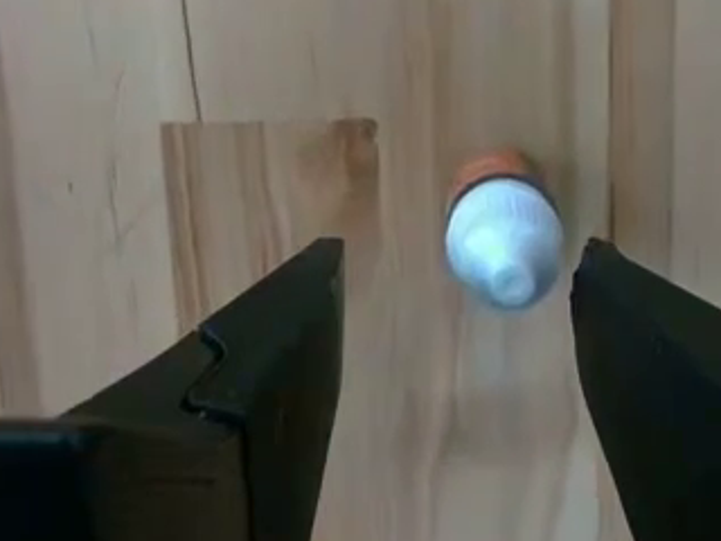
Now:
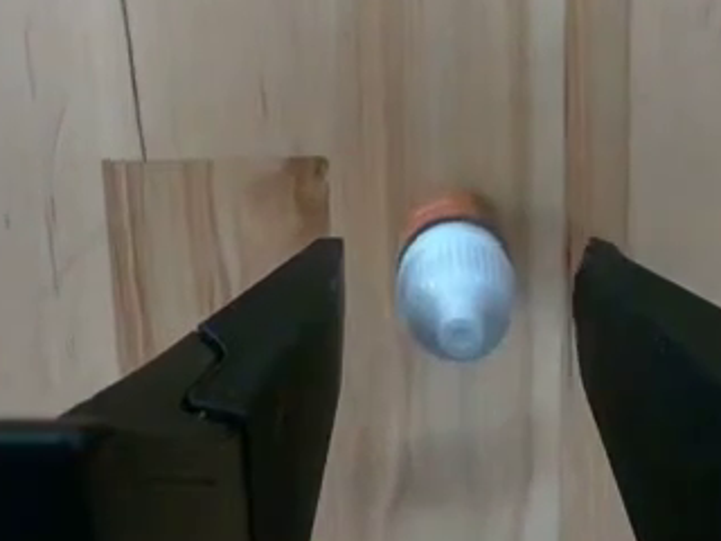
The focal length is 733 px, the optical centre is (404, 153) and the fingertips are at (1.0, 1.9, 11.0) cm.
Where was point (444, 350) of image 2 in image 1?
[494, 298]
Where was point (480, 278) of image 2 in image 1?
[528, 232]
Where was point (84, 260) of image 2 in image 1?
[144, 221]
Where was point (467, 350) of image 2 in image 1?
[516, 298]
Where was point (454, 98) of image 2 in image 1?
[499, 59]
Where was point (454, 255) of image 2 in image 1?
[501, 211]
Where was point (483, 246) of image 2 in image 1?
[529, 202]
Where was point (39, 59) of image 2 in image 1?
[99, 26]
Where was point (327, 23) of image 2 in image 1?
out of view
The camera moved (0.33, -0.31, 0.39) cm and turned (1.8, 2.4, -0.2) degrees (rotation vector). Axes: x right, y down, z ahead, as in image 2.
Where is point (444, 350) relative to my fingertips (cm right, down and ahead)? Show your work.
Match in image 1: (494, 298)
Lens distortion: small
Without the rotation = (494, 298) rotated by (-1.8, -2.4, 0.2) degrees = (463, 322)
Shift in y = 322 - 350 = -28 px
Pixels from centre = 322 - 153 = 169 px
Depth = (focal length × move down - pixels from centre × move ahead) / shift = (733 × (-0.31) - 169 × 0.39) / (-28) = (-227.23 - 65.91) / (-28) = -293.14 / (-28) = 10.5 cm
Right of the camera = (x - centre x) × depth / focal length = (444 - 404) × 10.5 / 733 = 0.6 cm
Down from the camera = (y - centre y) × depth / focal length = (350 - 153) × 10.5 / 733 = 2.8 cm
From the fingertips = (right, down, depth) - fingertips = (0.6, 2.8, 10.5) - (1.0, 1.9, 11.0) = (-0.4, 0.9, -0.5) cm
Between the fingers? yes
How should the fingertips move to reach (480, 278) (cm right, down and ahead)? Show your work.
Match in image 1: (528, 232)
Lens distortion: small
Without the rotation = (528, 232) rotated by (-1.8, -2.4, 0.2) degrees = (497, 255)
Shift in y = 255 - 278 = -23 px
Pixels from centre = 255 - 153 = 102 px
Depth = (focal length × move down - pixels from centre × move ahead) / shift = (733 × (-0.31) - 102 × 0.39) / (-23) = (-227.23 - 39.78) / (-23) = -267.01 / (-23) = 11.6 cm
Right of the camera = (x - centre x) × depth / focal length = (480 - 404) × 11.6 / 733 = 1.2 cm
Down from the camera = (y - centre y) × depth / focal length = (278 - 153) × 11.6 / 733 = 2.0 cm
From the fingertips = (right, down, depth) - fingertips = (1.2, 2.0, 11.6) - (1.0, 1.9, 11.0) = (0.2, 0.1, 0.6) cm
Between the fingers? maybe
